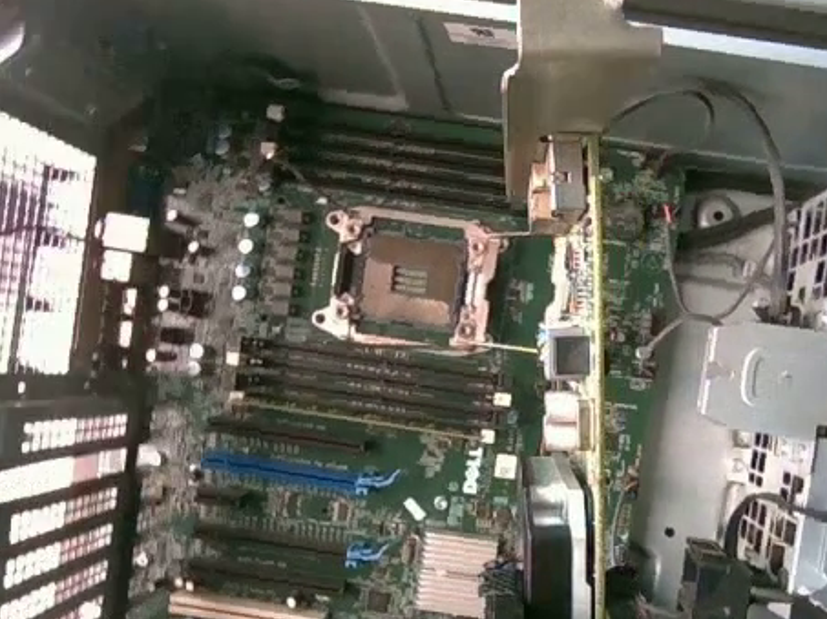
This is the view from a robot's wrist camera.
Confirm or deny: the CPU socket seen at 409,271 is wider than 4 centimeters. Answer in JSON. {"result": true}
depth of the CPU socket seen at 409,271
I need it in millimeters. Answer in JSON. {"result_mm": 402}
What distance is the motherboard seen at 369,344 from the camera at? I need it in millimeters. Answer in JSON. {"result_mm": 403}
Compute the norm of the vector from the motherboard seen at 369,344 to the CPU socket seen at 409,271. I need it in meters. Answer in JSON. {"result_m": 0.047}
